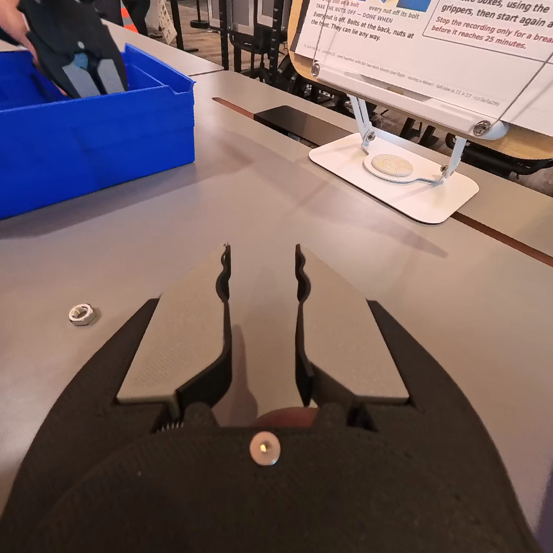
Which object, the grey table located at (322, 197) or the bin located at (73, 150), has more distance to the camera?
The grey table
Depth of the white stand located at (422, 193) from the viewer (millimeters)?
373 millimeters
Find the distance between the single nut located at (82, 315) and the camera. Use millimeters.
211 millimeters
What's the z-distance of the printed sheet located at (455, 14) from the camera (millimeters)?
221 millimeters
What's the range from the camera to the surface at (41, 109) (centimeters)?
22.3 centimeters
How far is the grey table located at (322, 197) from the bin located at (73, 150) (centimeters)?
29.7 centimeters
